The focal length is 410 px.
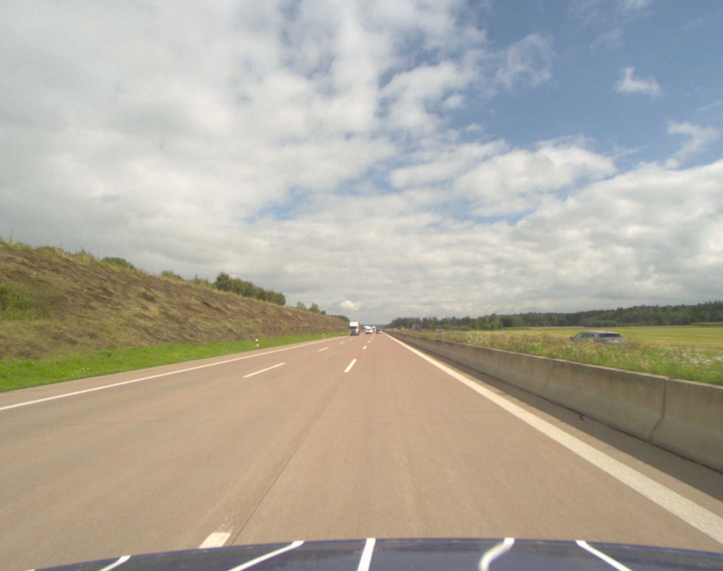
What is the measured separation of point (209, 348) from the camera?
119 ft

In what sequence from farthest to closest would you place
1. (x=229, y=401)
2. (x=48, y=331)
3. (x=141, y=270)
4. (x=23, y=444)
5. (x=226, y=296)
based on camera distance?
(x=226, y=296) > (x=141, y=270) > (x=48, y=331) > (x=229, y=401) > (x=23, y=444)

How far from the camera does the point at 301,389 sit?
457 inches

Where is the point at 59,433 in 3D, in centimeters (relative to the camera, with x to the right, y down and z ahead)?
(-539, 267, 719)

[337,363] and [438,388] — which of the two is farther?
[337,363]

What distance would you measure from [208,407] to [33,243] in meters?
35.0

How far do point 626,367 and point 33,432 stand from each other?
10.8m

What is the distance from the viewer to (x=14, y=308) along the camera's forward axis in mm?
22658

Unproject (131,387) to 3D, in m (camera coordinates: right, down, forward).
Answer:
(-7.58, 3.40, 13.37)

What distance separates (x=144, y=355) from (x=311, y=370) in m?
16.0

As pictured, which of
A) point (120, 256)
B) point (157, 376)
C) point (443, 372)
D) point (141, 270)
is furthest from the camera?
point (120, 256)

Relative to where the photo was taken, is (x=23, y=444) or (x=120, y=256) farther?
(x=120, y=256)

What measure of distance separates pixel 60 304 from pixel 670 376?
29.5m

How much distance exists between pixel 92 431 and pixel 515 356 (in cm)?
973

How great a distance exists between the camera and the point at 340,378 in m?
13.6

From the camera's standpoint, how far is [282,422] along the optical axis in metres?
7.37

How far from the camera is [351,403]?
8970 millimetres

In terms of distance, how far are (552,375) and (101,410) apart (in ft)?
33.0

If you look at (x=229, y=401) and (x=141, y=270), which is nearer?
(x=229, y=401)

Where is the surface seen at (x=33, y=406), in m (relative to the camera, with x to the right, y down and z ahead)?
(-8.43, 3.16, 10.46)

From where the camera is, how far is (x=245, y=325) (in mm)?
57917

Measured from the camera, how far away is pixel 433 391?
10310 millimetres

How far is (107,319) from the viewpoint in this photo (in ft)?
97.2
